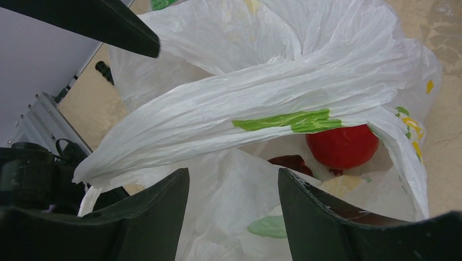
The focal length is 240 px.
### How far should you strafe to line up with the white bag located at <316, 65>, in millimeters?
48mm to the right

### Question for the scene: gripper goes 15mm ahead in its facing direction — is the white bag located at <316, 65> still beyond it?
yes

